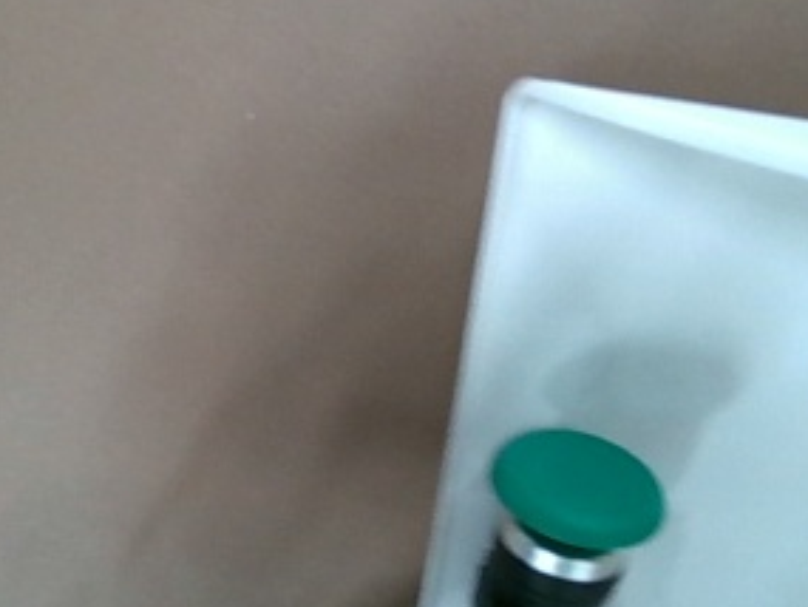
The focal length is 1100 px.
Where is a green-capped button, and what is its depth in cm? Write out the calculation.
Position in the image: (582, 492)
Edge pixels: (493, 465), (662, 516)
Size in the image = √((662 - 493)² + (516 - 465)²) = 177 px
Real size ≈ 3.5 cm
Depth = focal length × real size / size in the image = 1100 × 3.5 / 177 = 21.8 cm
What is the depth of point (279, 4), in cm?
31.9
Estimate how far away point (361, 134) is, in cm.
32.8
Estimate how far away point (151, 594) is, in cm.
39.4
